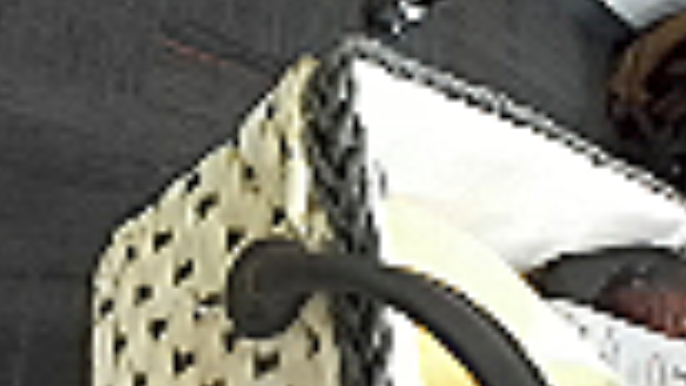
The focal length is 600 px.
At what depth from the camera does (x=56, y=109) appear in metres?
0.80

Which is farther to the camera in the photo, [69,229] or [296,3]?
[296,3]

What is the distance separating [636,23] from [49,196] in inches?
64.81

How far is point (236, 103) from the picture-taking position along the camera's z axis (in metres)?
0.97

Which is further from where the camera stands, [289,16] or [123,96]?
[289,16]

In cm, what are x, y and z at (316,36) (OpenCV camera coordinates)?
(-4.5, -28.2, 110.6)

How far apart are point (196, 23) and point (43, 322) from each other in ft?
1.59

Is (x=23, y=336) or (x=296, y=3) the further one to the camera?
(x=296, y=3)

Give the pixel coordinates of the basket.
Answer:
(216,376)

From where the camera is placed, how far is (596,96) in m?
1.74

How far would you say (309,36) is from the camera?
3.601ft

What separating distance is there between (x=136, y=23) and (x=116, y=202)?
26.3 centimetres

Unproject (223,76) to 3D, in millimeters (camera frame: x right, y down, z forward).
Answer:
(-182, -180, 964)

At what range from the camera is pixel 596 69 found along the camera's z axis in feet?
5.84

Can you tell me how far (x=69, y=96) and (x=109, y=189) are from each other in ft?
0.41

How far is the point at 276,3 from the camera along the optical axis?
1.07 m

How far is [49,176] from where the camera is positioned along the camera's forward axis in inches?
30.41

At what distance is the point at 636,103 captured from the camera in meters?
1.71
